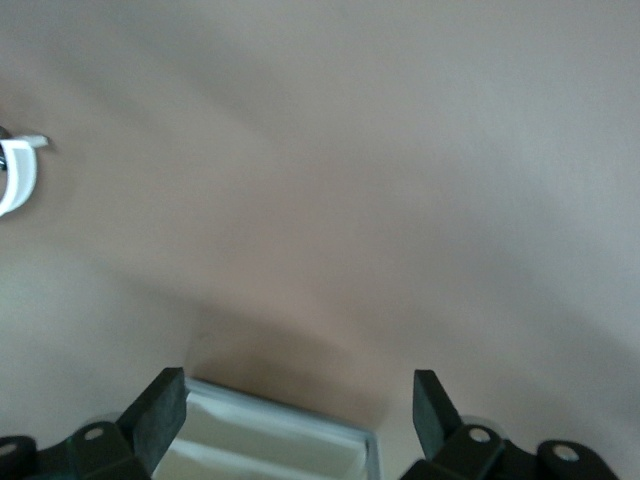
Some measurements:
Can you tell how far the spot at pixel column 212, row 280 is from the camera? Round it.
About 44 centimetres
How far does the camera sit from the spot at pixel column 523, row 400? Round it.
About 49 centimetres
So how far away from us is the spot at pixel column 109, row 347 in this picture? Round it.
About 50 centimetres
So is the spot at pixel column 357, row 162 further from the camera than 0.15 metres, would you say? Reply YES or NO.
YES
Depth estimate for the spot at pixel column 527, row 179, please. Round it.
About 36 centimetres
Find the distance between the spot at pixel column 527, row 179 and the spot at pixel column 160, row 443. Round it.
About 36 centimetres
